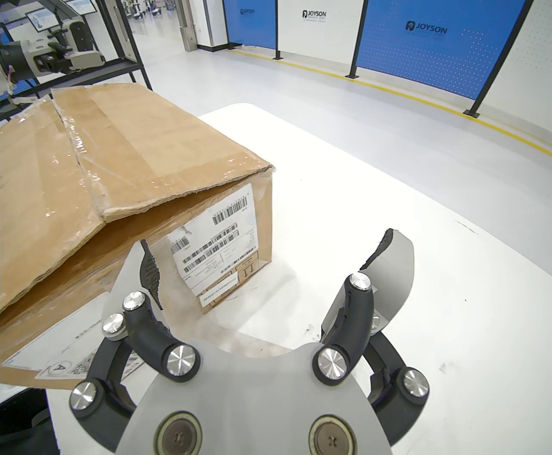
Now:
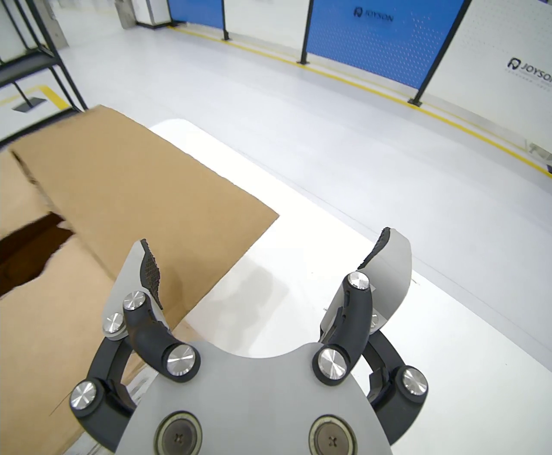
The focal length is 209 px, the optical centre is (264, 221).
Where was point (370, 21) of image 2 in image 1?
[423, 34]
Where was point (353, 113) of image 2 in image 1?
[402, 122]
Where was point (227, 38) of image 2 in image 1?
[278, 57]
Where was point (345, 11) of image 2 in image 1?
[397, 25]
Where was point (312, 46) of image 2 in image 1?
[362, 61]
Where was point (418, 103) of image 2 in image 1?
[475, 114]
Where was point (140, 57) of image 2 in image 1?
[203, 75]
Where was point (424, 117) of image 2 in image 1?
[482, 128]
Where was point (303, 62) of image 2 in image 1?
[352, 76]
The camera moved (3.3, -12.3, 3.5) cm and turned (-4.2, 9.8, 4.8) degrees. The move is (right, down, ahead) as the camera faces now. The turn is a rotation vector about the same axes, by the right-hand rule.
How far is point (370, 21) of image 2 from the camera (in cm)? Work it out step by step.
In image 1: (423, 34)
Lens distortion: too large to triangulate
Depth by eye ≈ 187.4 cm
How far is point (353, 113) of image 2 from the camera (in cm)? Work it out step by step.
In image 1: (402, 122)
Lens distortion: too large to triangulate
Depth by eye ≈ 184.5 cm
